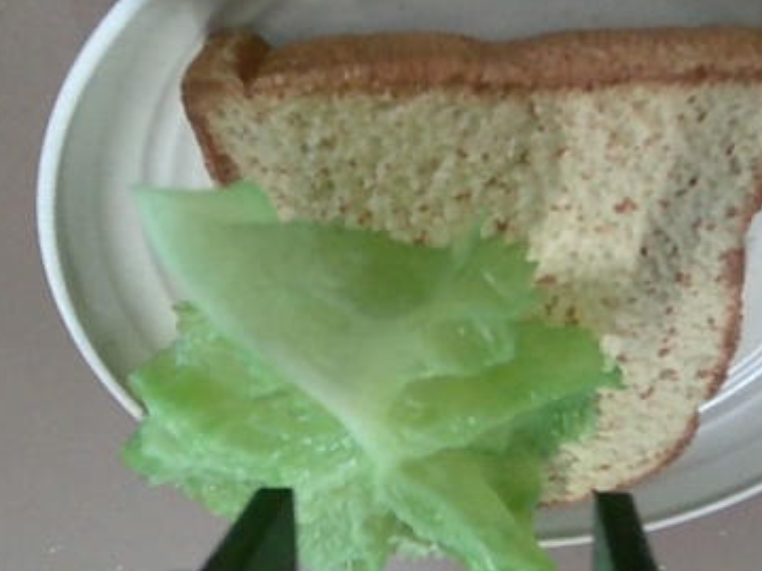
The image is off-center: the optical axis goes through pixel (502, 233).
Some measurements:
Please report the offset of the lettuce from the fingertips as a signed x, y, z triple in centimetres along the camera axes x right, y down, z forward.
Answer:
(-1.3, -3.2, -0.4)
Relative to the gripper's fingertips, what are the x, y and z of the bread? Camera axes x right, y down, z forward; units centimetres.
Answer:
(3.3, -7.6, -0.1)
